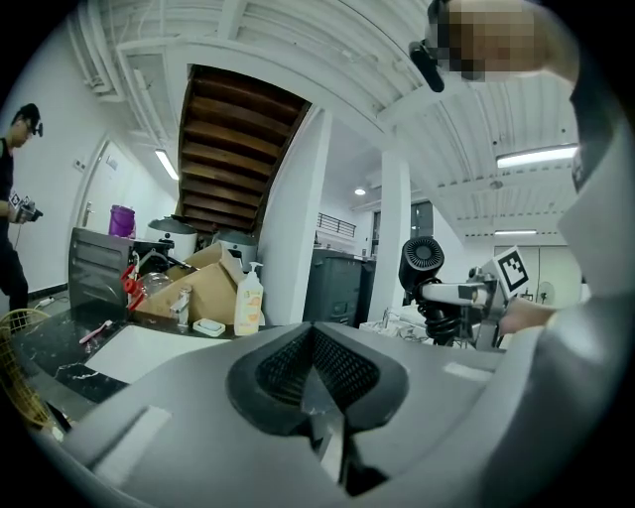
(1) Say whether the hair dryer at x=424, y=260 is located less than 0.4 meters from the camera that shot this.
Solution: yep
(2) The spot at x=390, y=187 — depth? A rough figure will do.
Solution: 1.5 meters
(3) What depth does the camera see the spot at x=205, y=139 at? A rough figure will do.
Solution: 1.3 meters
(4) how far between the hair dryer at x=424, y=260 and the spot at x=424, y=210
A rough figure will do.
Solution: 7.0 meters
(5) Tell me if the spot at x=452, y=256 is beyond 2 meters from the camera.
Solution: yep
